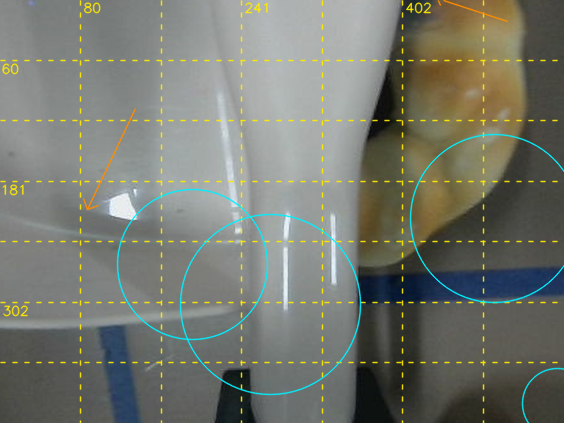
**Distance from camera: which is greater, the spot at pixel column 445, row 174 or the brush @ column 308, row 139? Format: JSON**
{"result": "spot at pixel column 445, row 174"}

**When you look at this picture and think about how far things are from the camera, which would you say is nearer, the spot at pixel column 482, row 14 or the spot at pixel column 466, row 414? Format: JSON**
{"result": "spot at pixel column 482, row 14"}

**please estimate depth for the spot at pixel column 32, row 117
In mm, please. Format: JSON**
{"result_mm": 187}

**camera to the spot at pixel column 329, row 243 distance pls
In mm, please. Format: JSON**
{"result_mm": 127}

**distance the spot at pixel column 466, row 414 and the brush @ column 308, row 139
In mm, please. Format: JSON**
{"result_mm": 129}

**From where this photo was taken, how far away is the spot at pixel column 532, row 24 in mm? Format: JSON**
{"result_mm": 165}

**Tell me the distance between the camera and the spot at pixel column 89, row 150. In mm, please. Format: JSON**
{"result_mm": 189}

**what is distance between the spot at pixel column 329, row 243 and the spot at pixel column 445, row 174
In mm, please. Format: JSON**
{"result_mm": 53}

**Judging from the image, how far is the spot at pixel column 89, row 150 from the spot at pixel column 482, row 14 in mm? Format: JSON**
{"result_mm": 124}

